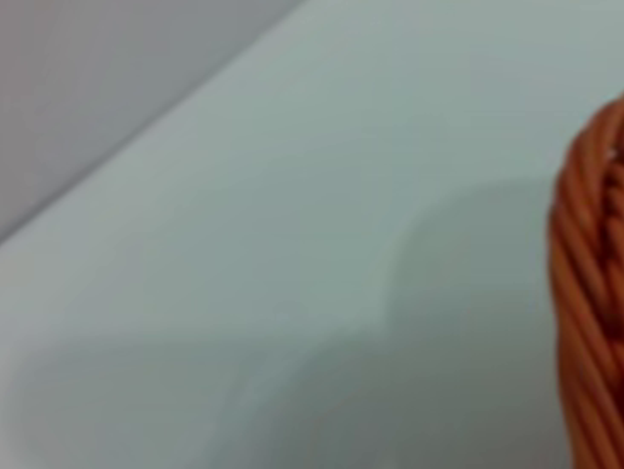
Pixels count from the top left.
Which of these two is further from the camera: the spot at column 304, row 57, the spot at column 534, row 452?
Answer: spot at column 304, row 57
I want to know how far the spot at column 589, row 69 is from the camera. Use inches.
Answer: 13.3
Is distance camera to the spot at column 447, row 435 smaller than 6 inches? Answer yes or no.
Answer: no
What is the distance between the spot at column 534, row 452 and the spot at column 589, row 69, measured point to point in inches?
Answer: 5.1
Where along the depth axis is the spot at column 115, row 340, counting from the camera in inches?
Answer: 12.0
